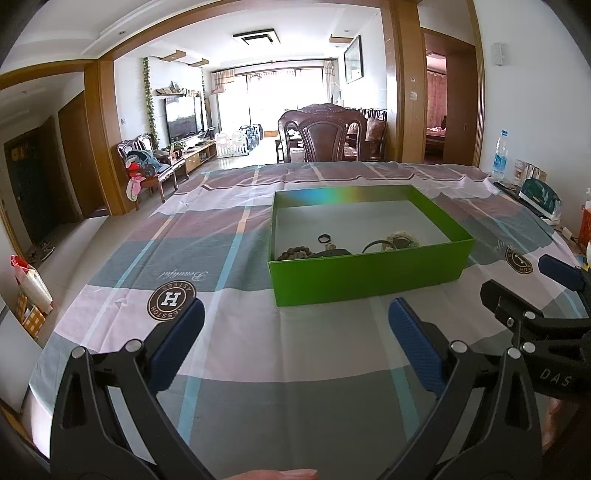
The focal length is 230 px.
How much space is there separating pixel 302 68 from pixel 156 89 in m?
3.576

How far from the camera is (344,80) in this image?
4.241 metres

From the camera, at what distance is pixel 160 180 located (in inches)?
100.61

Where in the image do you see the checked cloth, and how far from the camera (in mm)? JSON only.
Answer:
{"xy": [236, 350], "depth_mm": 220}

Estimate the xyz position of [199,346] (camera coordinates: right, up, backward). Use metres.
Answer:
(-0.112, -0.130, -0.223)

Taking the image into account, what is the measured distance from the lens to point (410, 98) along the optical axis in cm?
179.8

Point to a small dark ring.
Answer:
(324, 238)

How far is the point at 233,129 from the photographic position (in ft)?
16.857

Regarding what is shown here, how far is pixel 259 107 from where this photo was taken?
16.732 feet

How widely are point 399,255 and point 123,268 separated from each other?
470 mm

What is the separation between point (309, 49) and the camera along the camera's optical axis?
3876 mm

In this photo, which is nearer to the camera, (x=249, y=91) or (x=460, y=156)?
(x=460, y=156)

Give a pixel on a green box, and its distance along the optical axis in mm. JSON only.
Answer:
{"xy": [369, 277], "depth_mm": 254}

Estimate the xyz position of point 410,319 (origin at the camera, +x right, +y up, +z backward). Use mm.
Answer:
(51, -38, -87)

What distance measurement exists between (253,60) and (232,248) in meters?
5.911

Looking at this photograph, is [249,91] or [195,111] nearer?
[195,111]

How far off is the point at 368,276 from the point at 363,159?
97.4 cm

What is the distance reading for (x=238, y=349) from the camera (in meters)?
0.222

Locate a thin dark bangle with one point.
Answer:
(375, 243)

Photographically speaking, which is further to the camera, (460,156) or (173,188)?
(173,188)

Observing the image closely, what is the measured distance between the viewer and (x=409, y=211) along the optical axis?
425 millimetres
